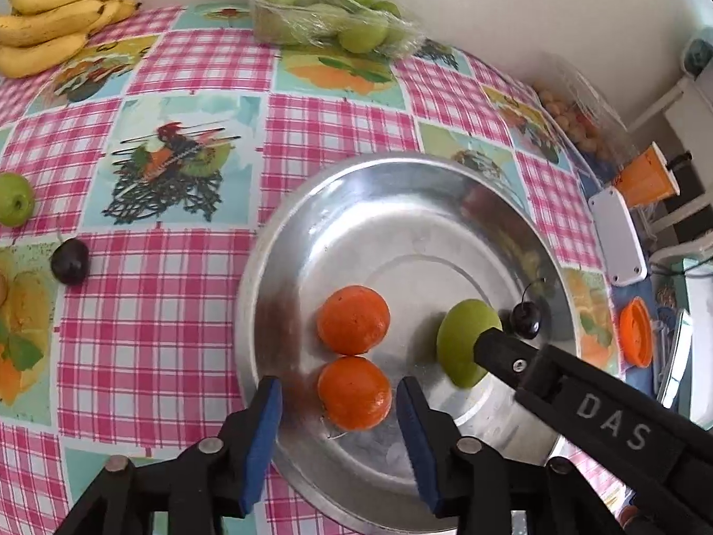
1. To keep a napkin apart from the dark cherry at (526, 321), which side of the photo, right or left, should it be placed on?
Left
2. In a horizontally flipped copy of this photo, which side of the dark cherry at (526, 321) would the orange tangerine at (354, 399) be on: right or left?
Right
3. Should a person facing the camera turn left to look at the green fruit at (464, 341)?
Yes
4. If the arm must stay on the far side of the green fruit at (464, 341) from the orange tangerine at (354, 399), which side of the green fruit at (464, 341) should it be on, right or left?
Right
